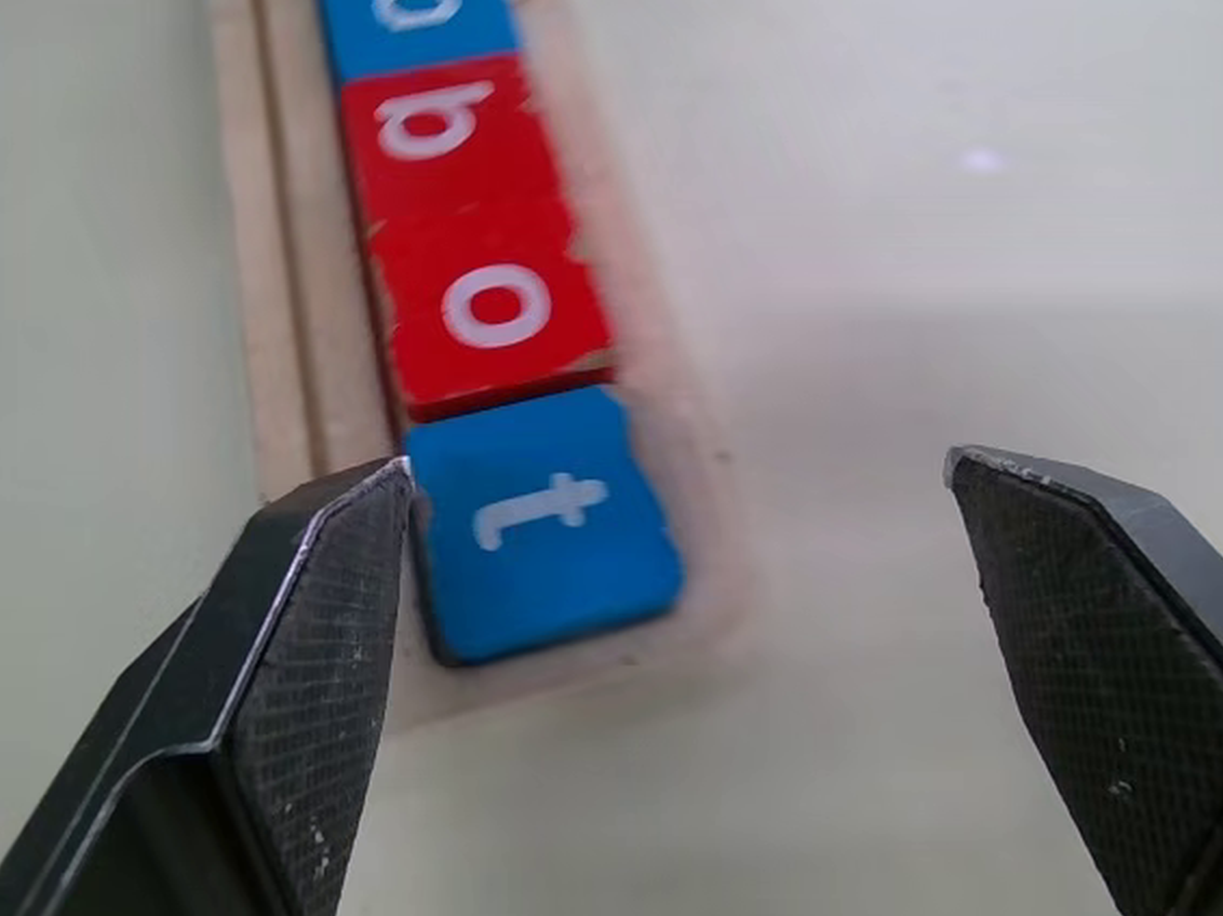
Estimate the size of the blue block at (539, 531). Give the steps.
Actual span ~ 3.2 cm
Edges: (508, 406), (566, 639)
Span in the image = sqrt((566 - 508)**2 + (639 - 406)**2) = 240 px
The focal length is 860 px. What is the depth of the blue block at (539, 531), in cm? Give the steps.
Depth = focal length * actual span / span in the image = 860 * 3.2 / 240 = 11.5 cm
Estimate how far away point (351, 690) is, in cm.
7.7
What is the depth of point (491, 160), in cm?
13.1
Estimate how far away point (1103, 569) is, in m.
0.071
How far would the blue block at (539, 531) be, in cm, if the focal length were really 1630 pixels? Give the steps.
Depth = focal length * actual span / span in the image = 1630 * 3.2 / 240 = 21.7 cm
